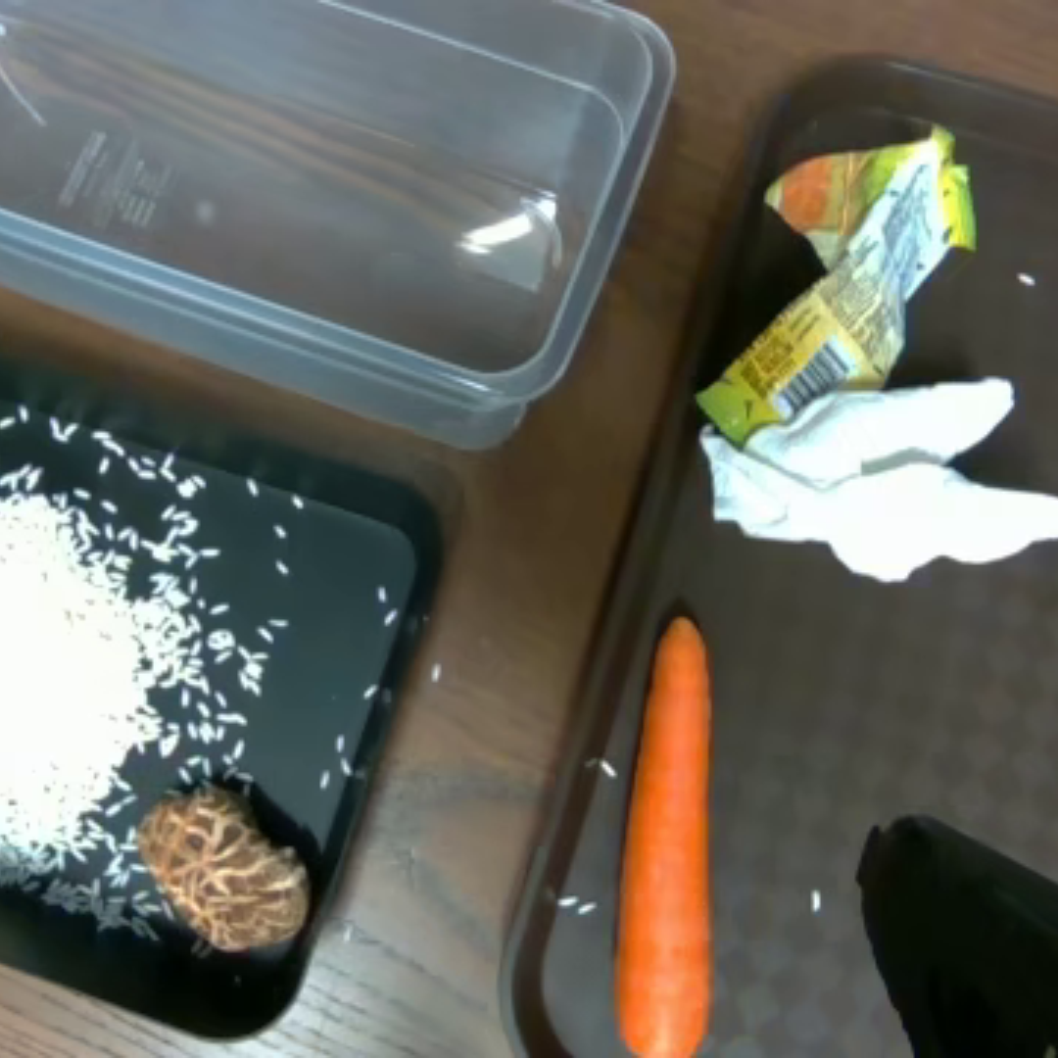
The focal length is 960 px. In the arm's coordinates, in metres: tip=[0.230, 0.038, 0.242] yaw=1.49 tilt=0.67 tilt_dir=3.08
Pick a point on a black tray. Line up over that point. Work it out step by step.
Black tray: pixel (216, 994)
Spot straight below the gripper: (426, 772)
Offset right in the image ≈ -0.071 m
Offset up in the image ≈ -0.073 m
Image right, in the arm's axes = (cos(yaw), sin(yaw)) = (cos(1.49), sin(1.49)) = (0.081, 0.997)
Image up, in the arm's axes = (-sin(yaw), cos(yaw)) = (-0.997, 0.081)
Move = offset right · image right + offset up · image up = -0.071 · (0.081, 0.997) + (-0.073) · (-0.997, 0.081) = (0.067, -0.077) m
Goal = tip + move = (0.230, 0.038) + (0.067, -0.077) = (0.297, -0.039) m
Distance to move = √(0.067² + (-0.077)²) = 0.102 m
Lined up to begin with (within 0.02 m)? 0.102 ≥ 0.02, so no
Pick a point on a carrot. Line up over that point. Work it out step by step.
Carrot: pixel (665, 965)
Spot straight below the gripper: (426, 772)
Offset right in the image ≈ 0.076 m
Offset up in the image ≈ -0.057 m
Image right, in the arm's axes = (cos(yaw), sin(yaw)) = (cos(1.49), sin(1.49)) = (0.081, 0.997)
Image up, in the arm's axes = (-sin(yaw), cos(yaw)) = (-0.997, 0.081)
Move = offset right · image right + offset up · image up = 0.076 · (0.081, 0.997) + (-0.057) · (-0.997, 0.081) = (0.063, 0.071) m
Goal = tip + move = (0.230, 0.038) + (0.063, 0.071) = (0.293, 0.109) m
Distance to move = √(0.063² + 0.071²) = 0.095 m
Lined up to begin with (within 0.02 m)? 0.095 ≥ 0.02, so no
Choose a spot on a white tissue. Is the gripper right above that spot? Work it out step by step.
White tissue: pixel (836, 480)
Spot straight below the gripper: (426, 772)
Offset right in the image ≈ 0.139 m
Offset up in the image ≈ 0.100 m
Image right, in the arm's axes = (cos(yaw), sin(yaw)) = (cos(1.49), sin(1.49)) = (0.081, 0.997)
Image up, in the arm's axes = (-sin(yaw), cos(yaw)) = (-0.997, 0.081)
Move = offset right · image right + offset up · image up = 0.139 · (0.081, 0.997) + 0.100 · (-0.997, 0.081) = (-0.088, 0.147) m
Goal = tip + move = (0.230, 0.038) + (-0.088, 0.147) = (0.142, 0.185) m
Distance to move = √((-0.088)² + 0.147²) = 0.171 m
Lined up (within 0.02 m)? 0.171 ≥ 0.02, so no
